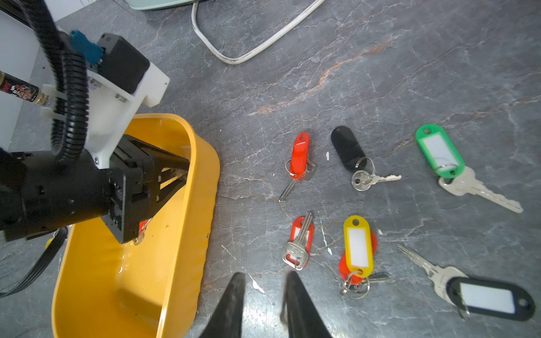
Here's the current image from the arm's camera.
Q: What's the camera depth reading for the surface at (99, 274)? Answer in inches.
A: 9.7 inches.
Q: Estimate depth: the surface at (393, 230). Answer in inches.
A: 6.7 inches.
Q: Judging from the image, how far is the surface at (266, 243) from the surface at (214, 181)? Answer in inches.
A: 3.6 inches.
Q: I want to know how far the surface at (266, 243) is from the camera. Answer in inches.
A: 8.2 inches.
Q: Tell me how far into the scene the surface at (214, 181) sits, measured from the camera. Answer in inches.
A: 9.0 inches.
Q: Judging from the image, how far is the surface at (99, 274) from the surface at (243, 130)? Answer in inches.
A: 10.2 inches.
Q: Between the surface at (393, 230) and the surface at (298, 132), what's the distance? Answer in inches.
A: 5.1 inches.
